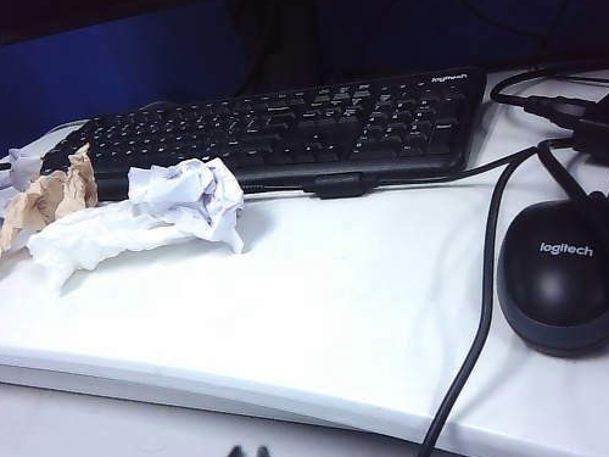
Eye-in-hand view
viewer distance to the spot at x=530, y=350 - 228 mm
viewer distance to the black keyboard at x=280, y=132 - 467 mm
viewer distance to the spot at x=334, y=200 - 393 mm
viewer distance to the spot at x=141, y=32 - 689 mm
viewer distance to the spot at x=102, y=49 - 726 mm
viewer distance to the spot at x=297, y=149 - 436 mm
